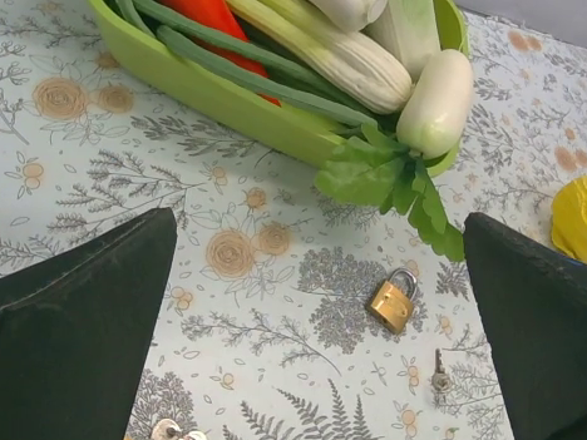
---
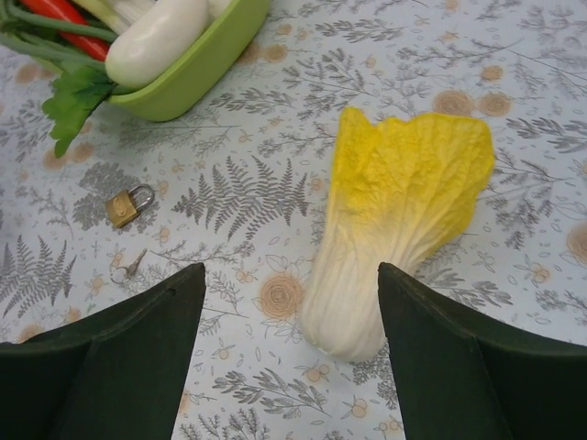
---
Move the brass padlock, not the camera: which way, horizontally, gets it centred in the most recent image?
Right
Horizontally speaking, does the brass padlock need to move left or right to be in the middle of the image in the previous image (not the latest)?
Left
